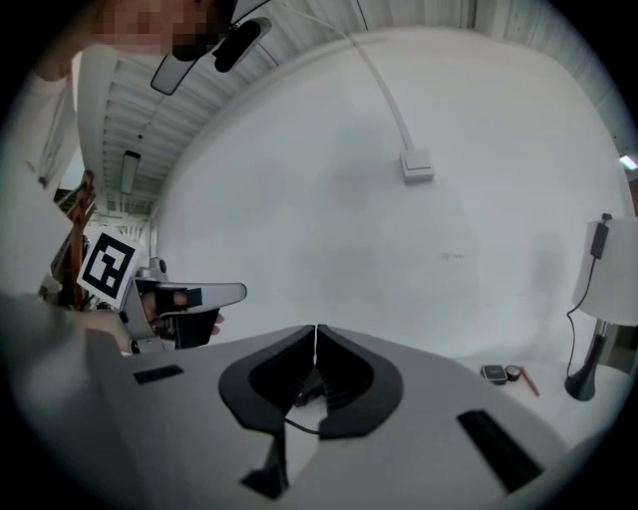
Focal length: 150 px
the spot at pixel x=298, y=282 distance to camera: 537 mm
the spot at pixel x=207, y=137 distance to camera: 963 mm
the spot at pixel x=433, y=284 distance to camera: 360 mm
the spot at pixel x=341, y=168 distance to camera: 471 mm
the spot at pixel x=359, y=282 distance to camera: 448 mm
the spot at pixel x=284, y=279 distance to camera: 564 mm
